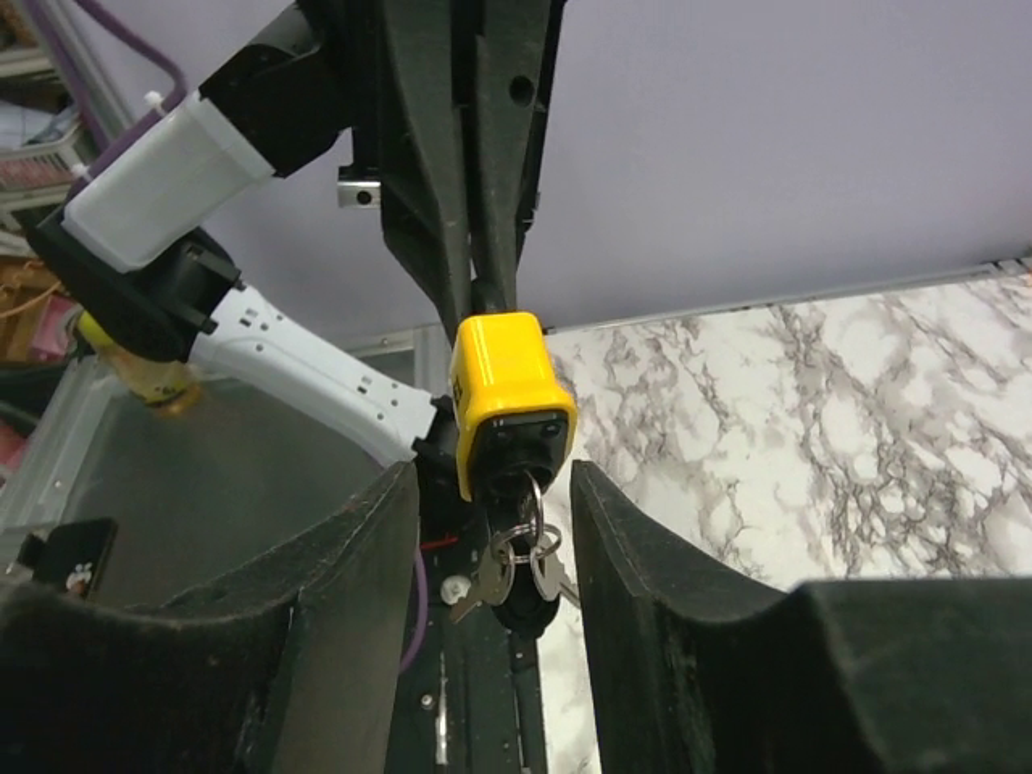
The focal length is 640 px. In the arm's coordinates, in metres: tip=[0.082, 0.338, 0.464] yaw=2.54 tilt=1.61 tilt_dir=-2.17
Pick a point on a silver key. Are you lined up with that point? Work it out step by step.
Silver key: at (495, 573)
Where the gripper would land if it went straight down: (507, 532)
Gap right in the image ≈ -0.004 m
Gap up in the image ≈ -0.007 m
Image right, in the arm's axes = (cos(yaw), sin(yaw)) = (cos(2.54), sin(2.54)) = (-0.824, 0.566)
Image up, in the arm's axes = (-sin(yaw), cos(yaw)) = (-0.566, -0.824)
Move = gap right × image right + gap up × image up = -0.004 × (-0.824, 0.566) + (-0.007) × (-0.566, -0.824) = (0.007, 0.004) m
New position = tip + move = (0.082, 0.338) + (0.007, 0.004) = (0.089, 0.342) m
Length of the move = √(0.007² + 0.004²) = 0.008 m
Lined up (within 0.02 m)? 0.008 < 0.02, so yes
